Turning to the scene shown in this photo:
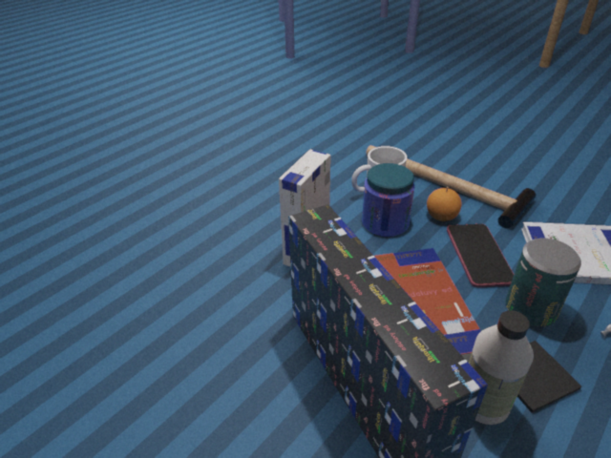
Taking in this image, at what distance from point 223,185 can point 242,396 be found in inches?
19.24

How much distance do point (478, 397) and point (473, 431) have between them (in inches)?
7.43

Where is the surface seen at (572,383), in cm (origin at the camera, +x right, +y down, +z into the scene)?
(34.0, 19.7, 64.0)

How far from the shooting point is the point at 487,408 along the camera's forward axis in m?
0.587

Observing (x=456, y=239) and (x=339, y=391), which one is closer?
(x=339, y=391)

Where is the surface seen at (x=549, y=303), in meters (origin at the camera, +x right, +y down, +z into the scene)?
(0.333, 0.102, 0.686)

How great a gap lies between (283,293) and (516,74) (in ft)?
3.501

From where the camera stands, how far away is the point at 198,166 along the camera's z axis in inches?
42.20

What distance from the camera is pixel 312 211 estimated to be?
630 millimetres

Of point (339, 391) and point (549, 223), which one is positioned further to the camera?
point (549, 223)

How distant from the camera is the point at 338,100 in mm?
1319

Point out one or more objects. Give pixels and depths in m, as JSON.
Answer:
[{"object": "jar", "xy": [388, 199], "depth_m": 0.826}, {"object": "hammer", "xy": [475, 192], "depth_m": 0.950}]

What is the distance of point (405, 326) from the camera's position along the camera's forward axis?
0.483m

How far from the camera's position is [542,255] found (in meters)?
0.676

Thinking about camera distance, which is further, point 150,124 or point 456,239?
point 150,124

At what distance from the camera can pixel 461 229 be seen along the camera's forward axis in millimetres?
882

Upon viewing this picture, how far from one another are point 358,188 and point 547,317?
0.396 meters

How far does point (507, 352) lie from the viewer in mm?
536
